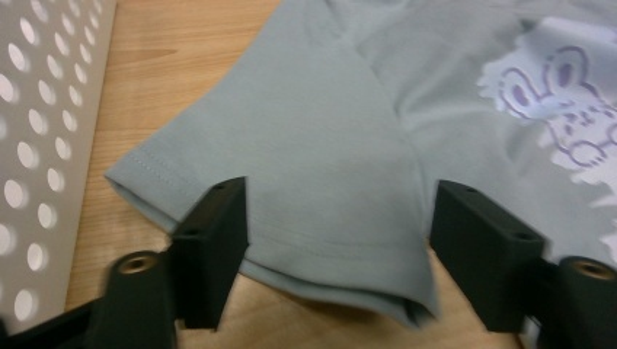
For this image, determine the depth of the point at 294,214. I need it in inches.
4.5 inches
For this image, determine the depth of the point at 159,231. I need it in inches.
4.8 inches
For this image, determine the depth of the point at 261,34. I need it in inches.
7.7 inches
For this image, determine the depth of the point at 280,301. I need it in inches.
4.5 inches
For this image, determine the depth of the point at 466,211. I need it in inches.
3.2 inches
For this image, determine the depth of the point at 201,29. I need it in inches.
8.2 inches
